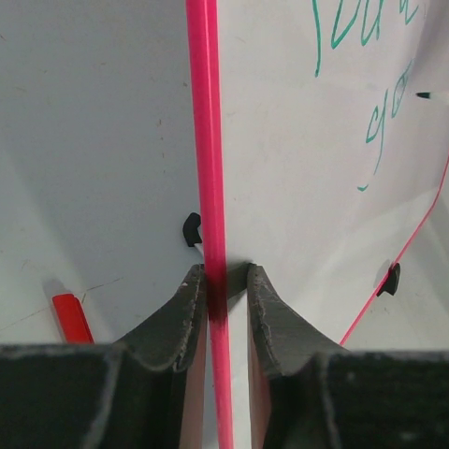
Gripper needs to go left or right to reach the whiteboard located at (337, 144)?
right
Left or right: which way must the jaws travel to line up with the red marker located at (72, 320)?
left
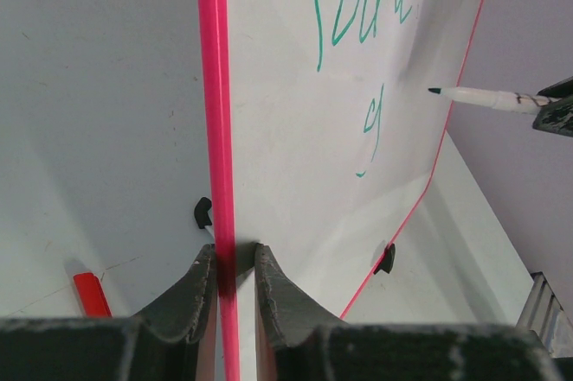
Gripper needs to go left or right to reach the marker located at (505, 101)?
right
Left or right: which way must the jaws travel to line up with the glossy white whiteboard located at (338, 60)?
right
